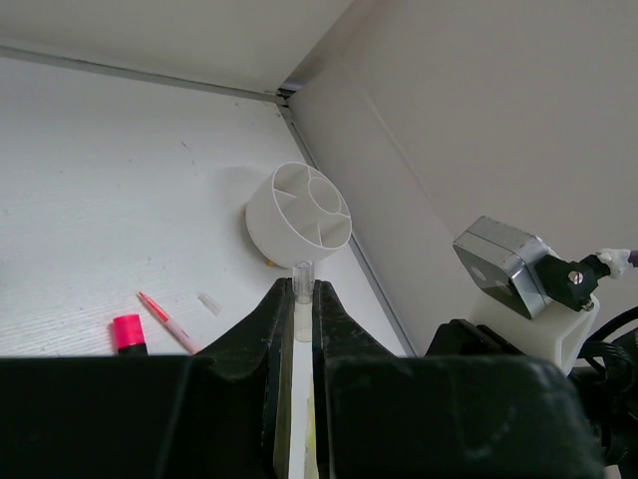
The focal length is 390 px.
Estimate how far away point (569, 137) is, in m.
0.58
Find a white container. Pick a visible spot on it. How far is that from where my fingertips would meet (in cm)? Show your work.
Where the fingertips would meet: at (306, 287), depth ≈ 14.9 cm
White container: at (297, 215), depth ≈ 55.9 cm
Forward = object depth - fingertip depth = 55.9 - 14.9 = 41.0 cm
Right of the fingertips ≈ -2.9 cm
Down from the fingertips ≈ -5.9 cm
Distance = √(forward² + right² + down²) = √(41.0² + (-2.9)² + (-5.9)²) = 41.5 cm
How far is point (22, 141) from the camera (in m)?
0.43
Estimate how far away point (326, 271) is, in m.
0.67
